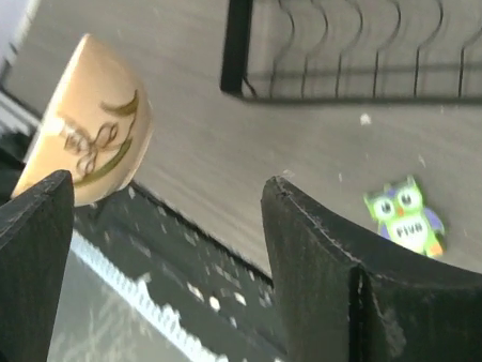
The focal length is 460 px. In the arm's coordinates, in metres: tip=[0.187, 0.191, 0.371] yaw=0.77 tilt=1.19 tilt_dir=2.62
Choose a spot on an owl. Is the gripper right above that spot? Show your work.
Owl: pixel (409, 224)
Going straight down, the gripper lands at: (386, 214)
Offset right in the image ≈ 0.022 m
Offset up in the image ≈ -0.009 m
Image right, in the arm's axes = (cos(yaw), sin(yaw)) = (cos(0.77), sin(0.77)) = (0.718, 0.696)
Image up, in the arm's axes = (-sin(yaw), cos(yaw)) = (-0.696, 0.718)
Move = offset right × image right + offset up × image up = 0.022 × (0.718, 0.696) + (-0.009) × (-0.696, 0.718) = (0.022, 0.009) m
New position = tip + move = (0.187, 0.191) + (0.022, 0.009) = (0.209, 0.200) m
Length of the move = √(0.022² + 0.009²) = 0.024 m
Lined up (within 0.02 m)? 0.024 ≥ 0.02, so no
